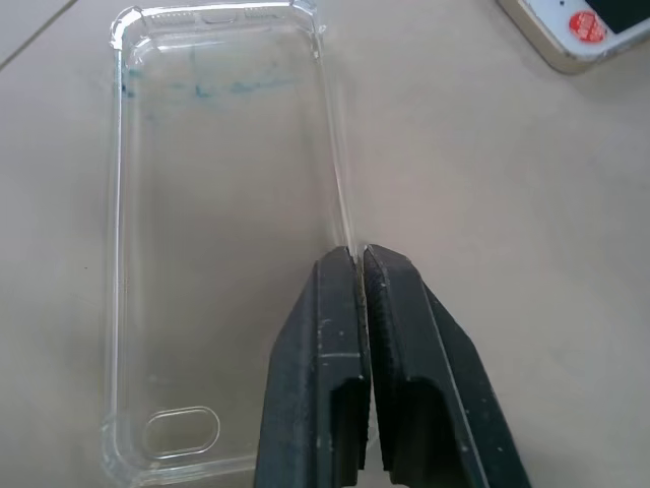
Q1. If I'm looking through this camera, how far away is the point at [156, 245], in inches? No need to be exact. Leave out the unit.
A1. 4

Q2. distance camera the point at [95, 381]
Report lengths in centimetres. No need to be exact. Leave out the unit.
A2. 9

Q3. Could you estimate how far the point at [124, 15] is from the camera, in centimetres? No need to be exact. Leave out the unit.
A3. 12

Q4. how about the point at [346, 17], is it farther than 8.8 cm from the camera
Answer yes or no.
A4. Yes

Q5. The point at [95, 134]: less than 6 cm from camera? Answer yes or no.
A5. No

